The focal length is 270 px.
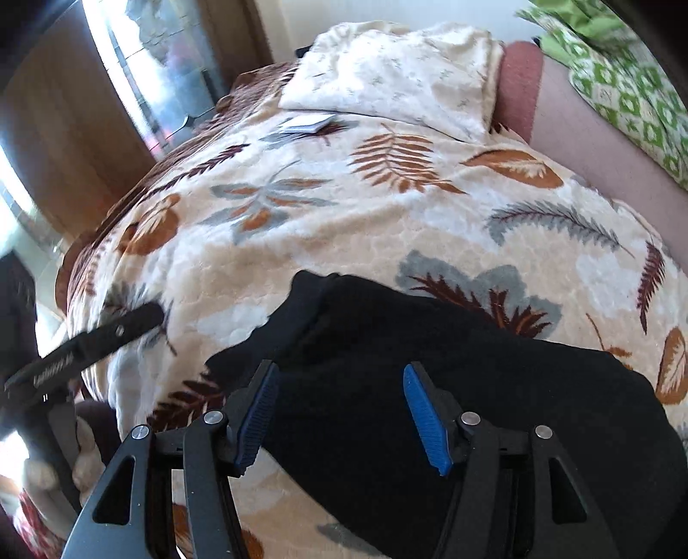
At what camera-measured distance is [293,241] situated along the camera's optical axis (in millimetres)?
229

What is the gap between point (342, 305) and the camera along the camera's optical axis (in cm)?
17.9

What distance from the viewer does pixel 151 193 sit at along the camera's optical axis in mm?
352

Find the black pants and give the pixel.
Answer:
(452, 387)

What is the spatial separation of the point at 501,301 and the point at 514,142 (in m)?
0.339

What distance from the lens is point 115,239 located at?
1.004ft

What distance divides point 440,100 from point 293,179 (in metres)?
0.262

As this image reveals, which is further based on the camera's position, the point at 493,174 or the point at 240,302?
the point at 493,174

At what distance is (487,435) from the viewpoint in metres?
0.063

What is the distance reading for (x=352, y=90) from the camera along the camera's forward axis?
0.339 meters

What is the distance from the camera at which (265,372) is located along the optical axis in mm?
103

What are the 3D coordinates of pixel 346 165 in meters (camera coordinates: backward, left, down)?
(-0.302, -0.008, -0.163)

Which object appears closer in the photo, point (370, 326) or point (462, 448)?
point (462, 448)

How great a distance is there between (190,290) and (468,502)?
23.6 centimetres

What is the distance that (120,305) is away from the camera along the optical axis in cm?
23.2

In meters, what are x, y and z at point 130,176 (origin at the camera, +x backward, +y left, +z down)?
(-0.589, 0.682, -0.389)

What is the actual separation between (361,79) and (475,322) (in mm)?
416

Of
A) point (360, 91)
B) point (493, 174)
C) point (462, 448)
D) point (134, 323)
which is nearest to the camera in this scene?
point (462, 448)
